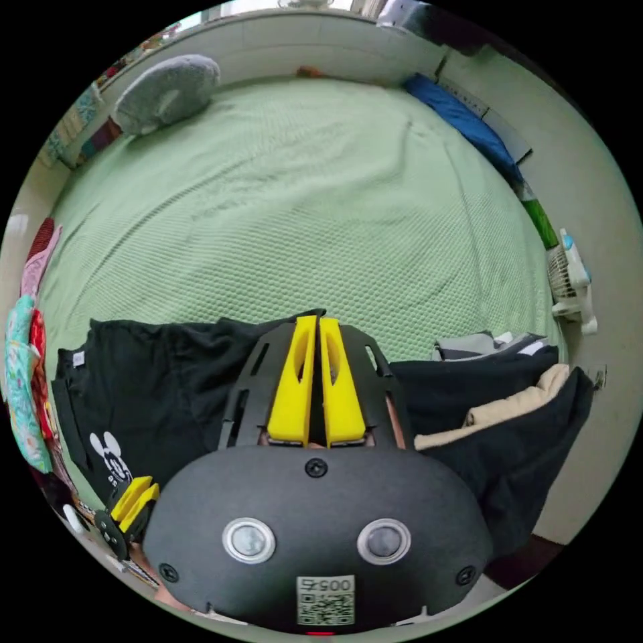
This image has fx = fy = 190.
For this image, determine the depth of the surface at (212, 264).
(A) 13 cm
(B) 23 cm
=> B
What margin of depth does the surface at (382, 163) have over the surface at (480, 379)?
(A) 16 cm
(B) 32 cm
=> A
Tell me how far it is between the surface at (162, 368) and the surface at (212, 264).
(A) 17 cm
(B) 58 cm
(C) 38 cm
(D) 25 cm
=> A
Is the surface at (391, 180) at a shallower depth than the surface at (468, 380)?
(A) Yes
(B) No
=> B
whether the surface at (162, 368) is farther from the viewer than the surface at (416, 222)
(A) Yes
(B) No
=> B
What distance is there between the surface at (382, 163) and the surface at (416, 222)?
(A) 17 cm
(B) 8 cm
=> A
